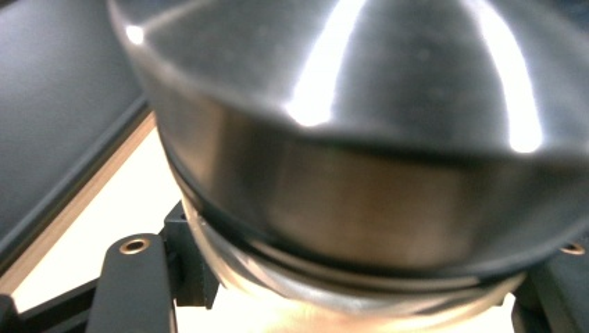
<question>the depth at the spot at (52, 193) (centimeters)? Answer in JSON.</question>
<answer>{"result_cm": 20.1}</answer>
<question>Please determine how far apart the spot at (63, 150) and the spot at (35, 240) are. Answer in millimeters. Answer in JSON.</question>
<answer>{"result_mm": 71}</answer>
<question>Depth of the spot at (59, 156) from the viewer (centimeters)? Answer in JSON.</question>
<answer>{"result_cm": 21.9}</answer>
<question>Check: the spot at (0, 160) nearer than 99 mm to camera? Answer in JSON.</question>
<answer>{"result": false}</answer>
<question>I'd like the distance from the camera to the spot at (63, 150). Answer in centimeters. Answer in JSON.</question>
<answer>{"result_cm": 22.1}</answer>
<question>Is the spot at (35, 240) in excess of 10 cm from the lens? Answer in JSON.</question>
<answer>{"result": true}</answer>
